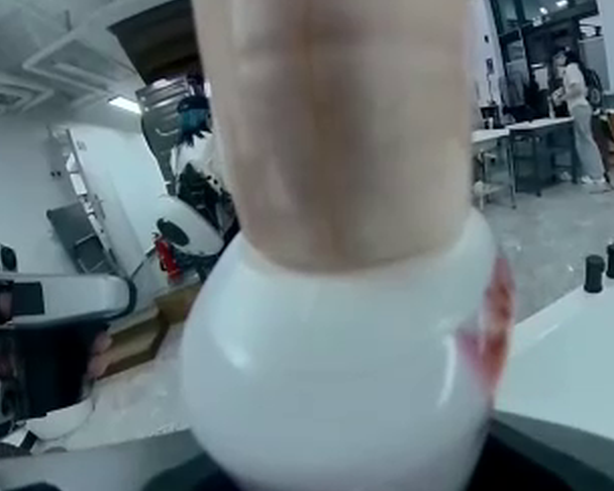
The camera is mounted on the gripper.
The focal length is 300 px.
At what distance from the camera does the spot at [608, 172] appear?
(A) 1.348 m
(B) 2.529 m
(B)
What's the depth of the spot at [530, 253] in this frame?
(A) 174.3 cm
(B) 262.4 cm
(A)
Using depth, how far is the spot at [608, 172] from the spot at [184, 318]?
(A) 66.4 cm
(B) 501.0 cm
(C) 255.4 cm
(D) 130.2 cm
(B)
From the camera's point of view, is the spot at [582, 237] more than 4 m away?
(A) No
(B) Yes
(A)
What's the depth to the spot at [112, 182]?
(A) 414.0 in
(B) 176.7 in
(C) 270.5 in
(B)
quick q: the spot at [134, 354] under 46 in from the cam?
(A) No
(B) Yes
(A)
